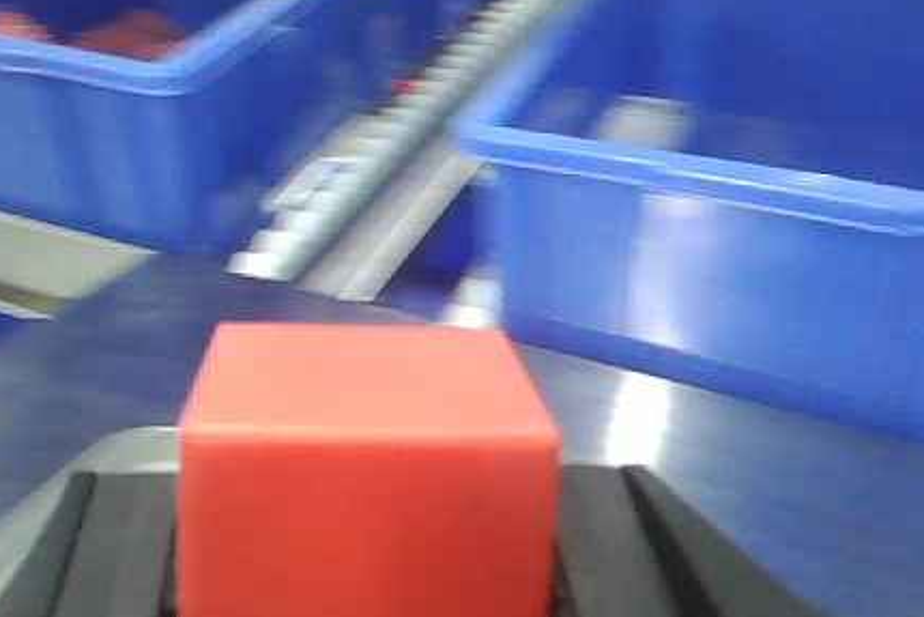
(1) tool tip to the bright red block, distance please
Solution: 24 mm
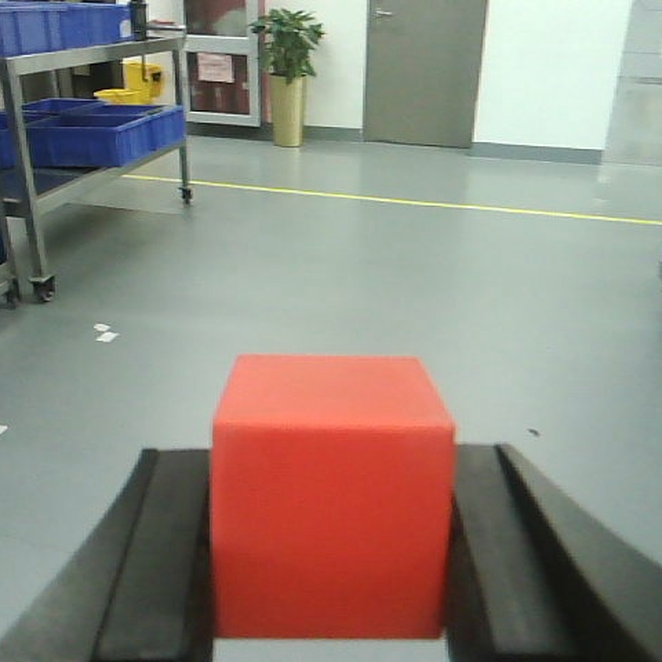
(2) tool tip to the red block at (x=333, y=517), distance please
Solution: 27 mm
